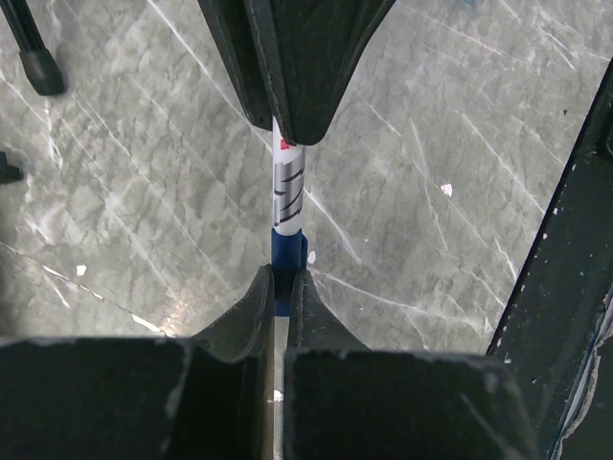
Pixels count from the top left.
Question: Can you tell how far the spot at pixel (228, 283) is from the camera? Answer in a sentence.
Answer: The depth of the spot at pixel (228, 283) is 23.6 centimeters.

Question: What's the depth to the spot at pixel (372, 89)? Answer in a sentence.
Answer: The spot at pixel (372, 89) sits 26.4 centimeters from the camera.

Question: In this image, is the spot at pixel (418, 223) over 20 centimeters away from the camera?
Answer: yes

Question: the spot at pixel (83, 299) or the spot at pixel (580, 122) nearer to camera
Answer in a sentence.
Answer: For the spot at pixel (83, 299) versus the spot at pixel (580, 122), closer to the camera is the spot at pixel (83, 299).

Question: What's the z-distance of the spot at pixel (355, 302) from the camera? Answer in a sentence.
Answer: The z-distance from the camera to the spot at pixel (355, 302) is 24.4 centimeters.

